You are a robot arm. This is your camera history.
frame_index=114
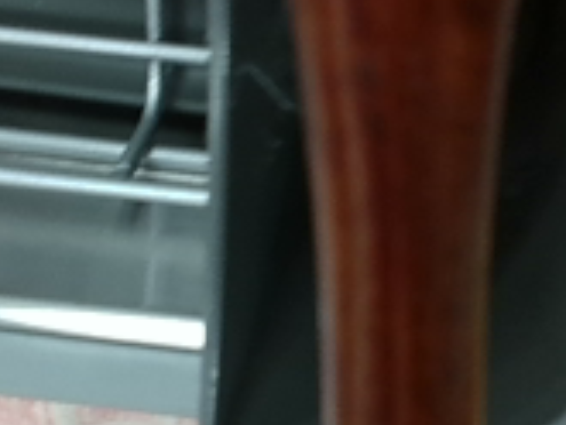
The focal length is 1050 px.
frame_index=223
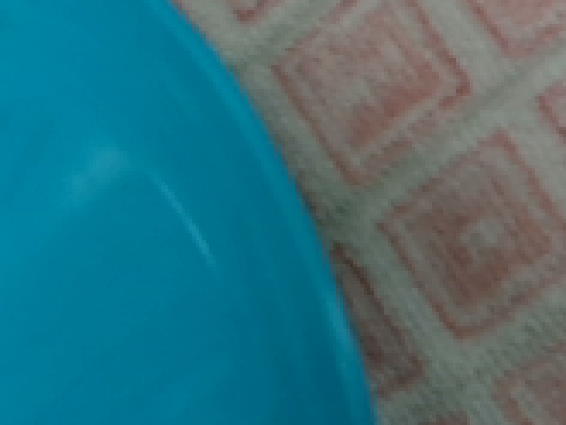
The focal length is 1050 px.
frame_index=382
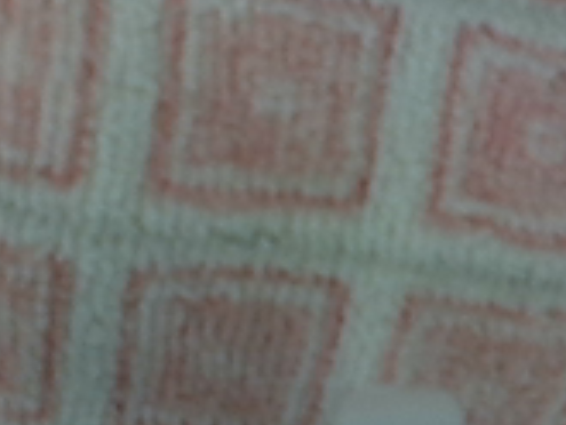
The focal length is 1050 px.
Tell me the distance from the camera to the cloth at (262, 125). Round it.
8 centimeters.
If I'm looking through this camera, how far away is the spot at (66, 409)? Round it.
9 centimeters.
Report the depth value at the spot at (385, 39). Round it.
8 centimeters.
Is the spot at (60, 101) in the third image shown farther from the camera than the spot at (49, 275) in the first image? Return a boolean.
False
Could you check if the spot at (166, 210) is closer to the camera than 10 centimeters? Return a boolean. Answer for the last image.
True
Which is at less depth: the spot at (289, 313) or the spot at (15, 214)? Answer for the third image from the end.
The spot at (289, 313).
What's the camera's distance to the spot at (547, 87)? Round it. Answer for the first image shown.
20 centimeters.
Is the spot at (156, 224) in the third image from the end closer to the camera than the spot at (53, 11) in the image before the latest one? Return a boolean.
False
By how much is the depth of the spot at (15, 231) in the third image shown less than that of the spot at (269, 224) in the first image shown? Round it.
7 centimeters.
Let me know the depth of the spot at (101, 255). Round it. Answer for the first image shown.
20 centimeters.
